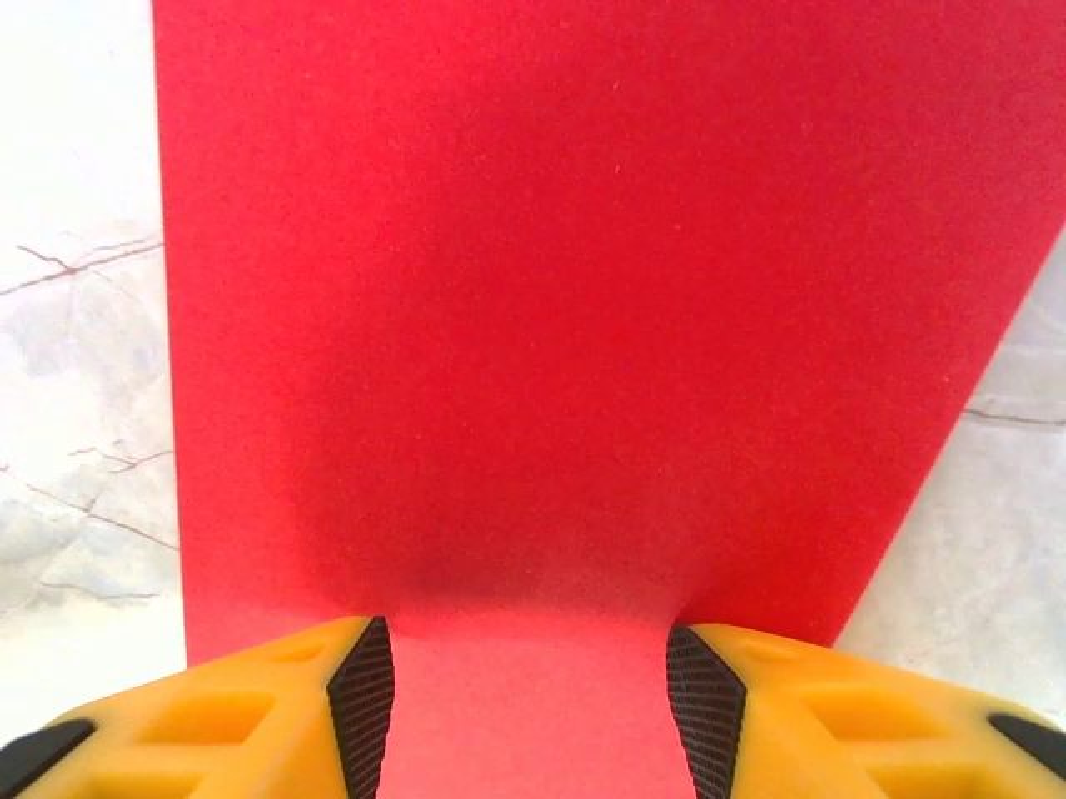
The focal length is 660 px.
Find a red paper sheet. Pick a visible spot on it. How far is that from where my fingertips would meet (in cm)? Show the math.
Where the fingertips would meet: pixel (535, 648), depth ≈ 9.3 cm
Red paper sheet: pixel (590, 317), depth ≈ 7.5 cm
Ahead = object depth − fingertip depth = 7.5 − 9.3 = -1.8 cm
Right of the fingertips ≈ 0.6 cm
Down from the fingertips ≈ -4.5 cm
Distance = √(ahead² + right² + down²) = √((-1.8)² + 0.6² + (-4.5)²) = 4.9 cm
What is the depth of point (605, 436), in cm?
8.0
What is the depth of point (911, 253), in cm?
6.6
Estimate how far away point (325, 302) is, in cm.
8.1
